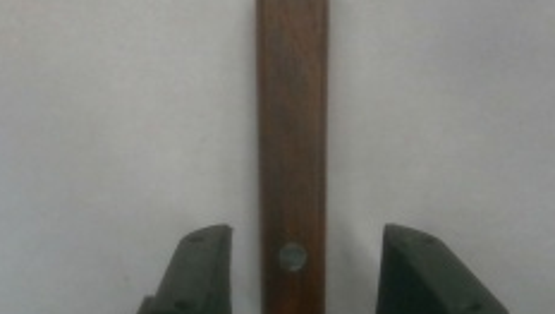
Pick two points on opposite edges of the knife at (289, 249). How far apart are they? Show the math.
Physical size ≈ 1.4 cm
Edges: (261, 249), (324, 249)
Size in pixels = 324 − 261 = 63 px
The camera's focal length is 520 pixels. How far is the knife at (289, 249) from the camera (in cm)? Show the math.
Depth = focal length × physical size ÷ size in pixels = 520 × 1.4 ÷ 63 = 11.6 cm
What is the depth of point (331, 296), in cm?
12.4
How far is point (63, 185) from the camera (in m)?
0.128
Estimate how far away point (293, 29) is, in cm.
11.5
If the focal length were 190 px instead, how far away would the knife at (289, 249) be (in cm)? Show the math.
Depth = focal length × physical size ÷ size in pixels = 190 × 1.4 ÷ 63 = 4.2 cm
